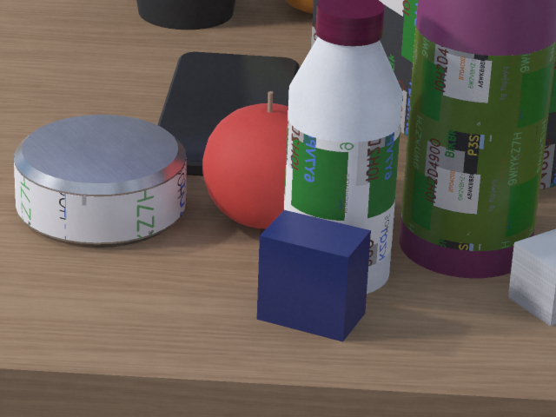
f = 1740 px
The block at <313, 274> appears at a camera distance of 0.767 metres.
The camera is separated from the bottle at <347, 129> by 0.769 metres.
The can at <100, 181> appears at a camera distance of 0.829 metres.
